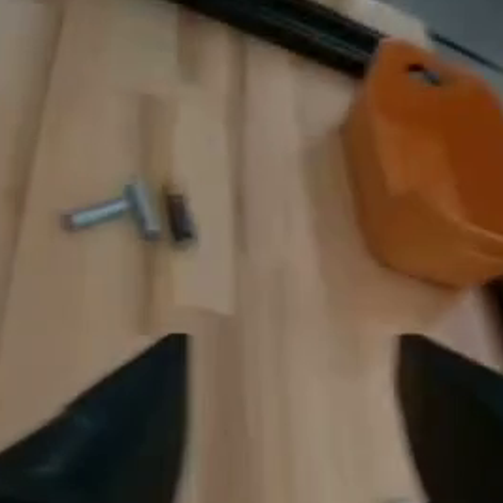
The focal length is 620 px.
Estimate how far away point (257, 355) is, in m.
0.373
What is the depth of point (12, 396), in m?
0.293
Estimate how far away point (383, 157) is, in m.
0.463
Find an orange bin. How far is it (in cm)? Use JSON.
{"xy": [447, 236], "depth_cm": 42.7}
